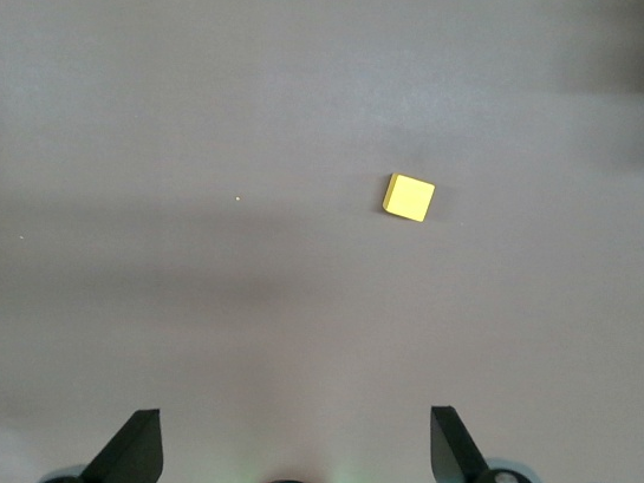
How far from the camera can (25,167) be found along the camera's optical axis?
0.63m

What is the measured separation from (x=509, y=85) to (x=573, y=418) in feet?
1.66

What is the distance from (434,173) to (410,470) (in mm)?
468

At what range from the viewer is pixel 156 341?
2.237 feet

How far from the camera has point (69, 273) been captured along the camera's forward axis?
663mm

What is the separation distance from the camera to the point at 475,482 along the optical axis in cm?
10.9

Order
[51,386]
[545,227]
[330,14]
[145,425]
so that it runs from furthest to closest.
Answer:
[51,386] → [545,227] → [330,14] → [145,425]

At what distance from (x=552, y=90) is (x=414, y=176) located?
208mm

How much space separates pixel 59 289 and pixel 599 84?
799mm

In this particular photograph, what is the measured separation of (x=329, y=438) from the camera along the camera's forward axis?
2.323 ft

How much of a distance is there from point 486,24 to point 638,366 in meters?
0.54

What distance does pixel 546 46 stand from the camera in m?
0.58

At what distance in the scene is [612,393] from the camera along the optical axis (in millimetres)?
679

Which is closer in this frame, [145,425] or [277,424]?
[145,425]

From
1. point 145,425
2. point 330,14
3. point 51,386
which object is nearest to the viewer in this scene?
point 145,425

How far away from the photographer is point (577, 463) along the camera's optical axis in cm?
70.5

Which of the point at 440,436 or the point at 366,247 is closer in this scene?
the point at 440,436

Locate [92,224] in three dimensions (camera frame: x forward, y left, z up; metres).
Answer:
(0.647, 0.324, 0.023)

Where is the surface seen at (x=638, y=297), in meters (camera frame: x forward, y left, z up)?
(0.646, -0.456, -0.080)

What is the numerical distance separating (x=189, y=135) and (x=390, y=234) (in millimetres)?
305

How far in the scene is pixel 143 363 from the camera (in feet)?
2.26

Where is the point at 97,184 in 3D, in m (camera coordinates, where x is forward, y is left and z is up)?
(0.635, 0.311, 0.079)
